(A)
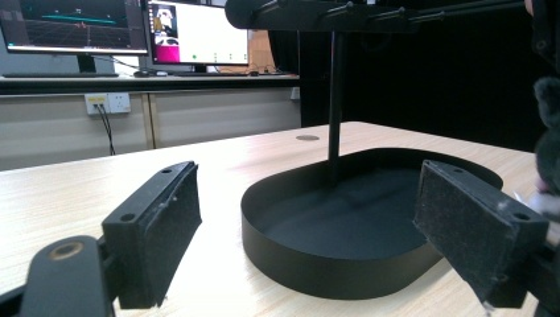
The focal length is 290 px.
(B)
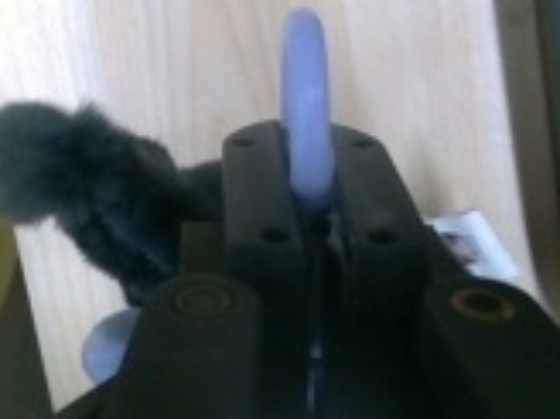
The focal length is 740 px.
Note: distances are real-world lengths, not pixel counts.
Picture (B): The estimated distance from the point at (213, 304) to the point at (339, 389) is 0.9 inches.
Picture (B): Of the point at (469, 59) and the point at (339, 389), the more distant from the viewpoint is the point at (469, 59).
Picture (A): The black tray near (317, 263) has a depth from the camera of 6.7 inches.
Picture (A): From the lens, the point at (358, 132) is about 25.1 inches away.
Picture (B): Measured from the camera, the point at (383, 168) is 3.8 inches away.
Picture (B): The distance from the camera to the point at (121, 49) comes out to 8.0 inches.
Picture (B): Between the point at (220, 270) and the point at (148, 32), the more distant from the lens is the point at (148, 32).
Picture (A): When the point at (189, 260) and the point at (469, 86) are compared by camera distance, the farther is the point at (469, 86).
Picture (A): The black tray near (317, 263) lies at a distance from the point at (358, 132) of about 19.9 inches.
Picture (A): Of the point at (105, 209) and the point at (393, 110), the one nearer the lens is the point at (105, 209).
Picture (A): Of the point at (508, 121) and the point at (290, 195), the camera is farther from the point at (508, 121).
